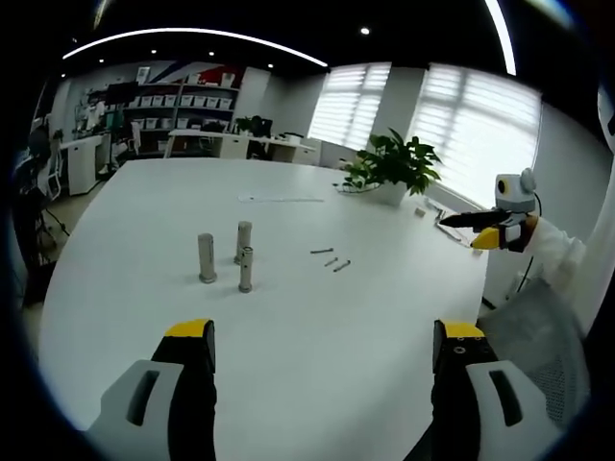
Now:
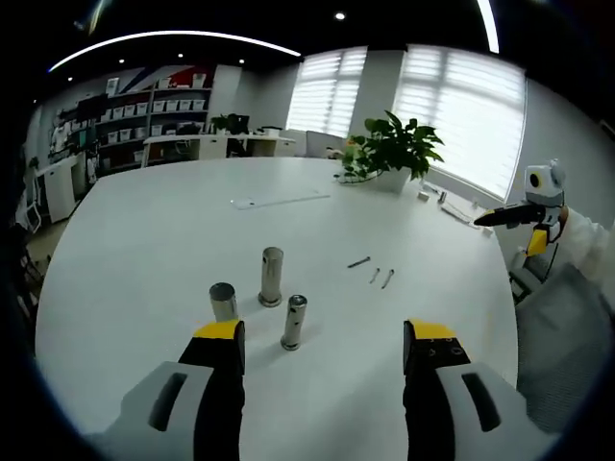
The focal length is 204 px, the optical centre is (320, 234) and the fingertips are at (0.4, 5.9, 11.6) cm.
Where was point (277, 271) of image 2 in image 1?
[246, 238]
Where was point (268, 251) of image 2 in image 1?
[241, 222]
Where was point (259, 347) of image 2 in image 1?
[221, 287]
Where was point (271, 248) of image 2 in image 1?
[246, 222]
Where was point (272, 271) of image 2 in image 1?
[243, 239]
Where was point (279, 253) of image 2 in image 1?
[248, 223]
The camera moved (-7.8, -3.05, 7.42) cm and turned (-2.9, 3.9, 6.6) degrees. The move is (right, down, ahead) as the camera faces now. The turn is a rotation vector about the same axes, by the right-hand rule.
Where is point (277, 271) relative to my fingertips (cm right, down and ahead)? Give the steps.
Match in image 1: (246, 238)
Lens distortion: small
Corrected for the turn = (246, 238) rotated by (2.9, -3.9, -6.6) degrees = (230, 237)
Shift in x = 230 − 277 = -47 px
Pixels from centre = 230 − 320 = -90 px
Depth = (focal length × move right − pixels from centre × move ahead) ÷ shift = (204 × (-7.8) − (-90) × 7.42) ÷ (-47) = (-1591.2 − (-667.8)) ÷ (-47) = -923.4 ÷ (-47) = 19.6 cm
Right of the camera ≈ -4.3 cm
Down from the camera ≈ 3.6 cm
Offset = (right, down, depth) − fingertips = (-4.3, 3.6, 19.6) − (0.4, 5.9, 11.6) = (-4.7, -2.3, 8.0) cm
Between the fingers? no
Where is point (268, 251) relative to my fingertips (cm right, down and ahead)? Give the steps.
Match in image 1: (241, 222)
Lens distortion: too large to triangulate
Depth by eye ≈ 18.5 cm
Right of the camera = (x − centre x) × depth ÷ focal length = (268 − 320) × 18.5 ÷ 204 = -4.7 cm
Down from the camera = (y − centre y) × depth ÷ focal length = (251 − 234) × 18.5 ÷ 204 = 1.5 cm
Offset = (right, down, depth) − fingertips = (-4.7, 1.5, 18.5) − (0.4, 5.9, 11.6) = (-5.1, -4.4, 6.9) cm
Between the fingers? no
